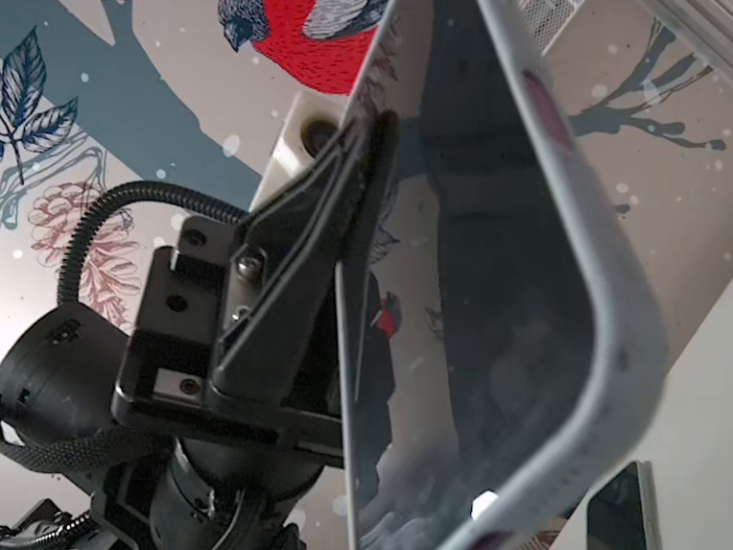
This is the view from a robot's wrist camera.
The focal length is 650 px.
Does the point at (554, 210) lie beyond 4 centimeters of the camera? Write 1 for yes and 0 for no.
1
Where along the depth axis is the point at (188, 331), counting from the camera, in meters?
About 0.208 meters.
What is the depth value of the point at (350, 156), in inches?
It's roughly 6.8 inches from the lens.
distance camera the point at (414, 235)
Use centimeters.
The camera is 13.3 centimeters from the point at (414, 235).
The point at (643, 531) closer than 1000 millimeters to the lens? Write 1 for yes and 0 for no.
1
